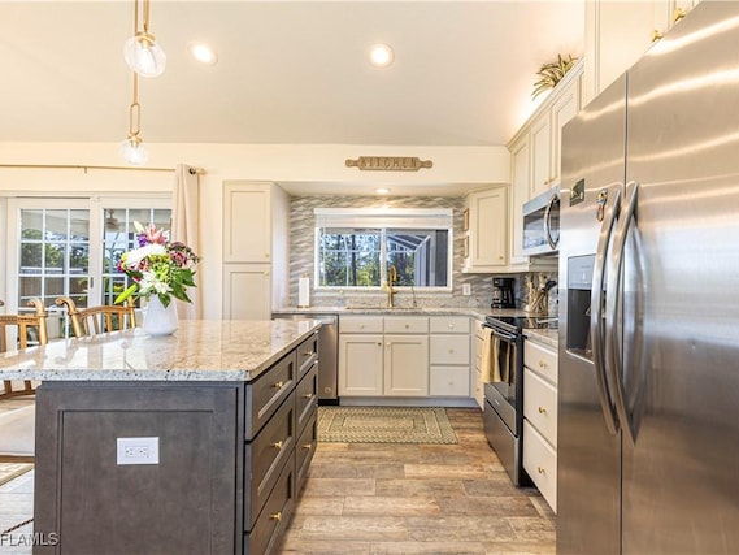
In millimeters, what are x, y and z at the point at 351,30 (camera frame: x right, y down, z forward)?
(-118, -1657, 2686)

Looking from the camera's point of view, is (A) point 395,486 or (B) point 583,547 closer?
(B) point 583,547

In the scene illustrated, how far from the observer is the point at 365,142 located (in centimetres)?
366

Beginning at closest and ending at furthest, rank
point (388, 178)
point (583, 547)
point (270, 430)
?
point (583, 547), point (270, 430), point (388, 178)

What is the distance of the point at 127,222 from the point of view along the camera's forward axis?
155 inches

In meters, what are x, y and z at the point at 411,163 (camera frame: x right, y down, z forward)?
(0.39, -1.05, 3.67)

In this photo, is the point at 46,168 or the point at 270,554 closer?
the point at 270,554

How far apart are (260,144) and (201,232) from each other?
38.2 inches

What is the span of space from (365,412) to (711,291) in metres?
3.18

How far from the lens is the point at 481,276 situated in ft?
13.7

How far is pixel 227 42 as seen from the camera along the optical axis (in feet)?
9.29

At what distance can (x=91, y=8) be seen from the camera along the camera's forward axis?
269 centimetres

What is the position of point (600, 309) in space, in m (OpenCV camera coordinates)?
(0.57, 0.08, 0.96)

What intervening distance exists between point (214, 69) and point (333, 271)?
214cm

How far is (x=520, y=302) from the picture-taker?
3.90m

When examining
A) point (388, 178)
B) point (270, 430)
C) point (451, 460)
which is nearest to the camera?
point (270, 430)

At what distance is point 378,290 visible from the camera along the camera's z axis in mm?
4320

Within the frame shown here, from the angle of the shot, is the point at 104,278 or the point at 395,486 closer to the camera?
the point at 395,486

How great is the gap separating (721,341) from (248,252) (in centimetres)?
353

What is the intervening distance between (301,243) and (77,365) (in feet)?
10.4

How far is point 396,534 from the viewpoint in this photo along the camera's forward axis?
185 centimetres

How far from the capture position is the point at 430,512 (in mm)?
2025

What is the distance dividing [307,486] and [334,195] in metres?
2.88
